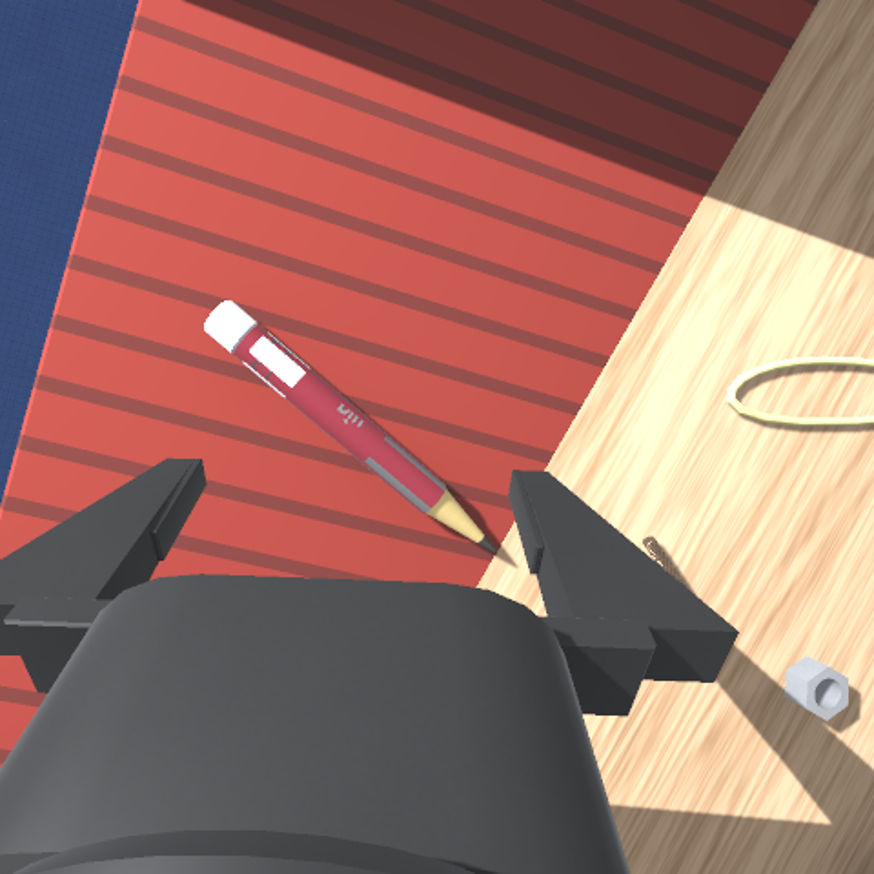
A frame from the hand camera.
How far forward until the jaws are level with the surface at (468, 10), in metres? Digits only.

0.130

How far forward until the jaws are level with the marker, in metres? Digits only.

0.040

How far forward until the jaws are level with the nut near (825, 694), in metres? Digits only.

0.027

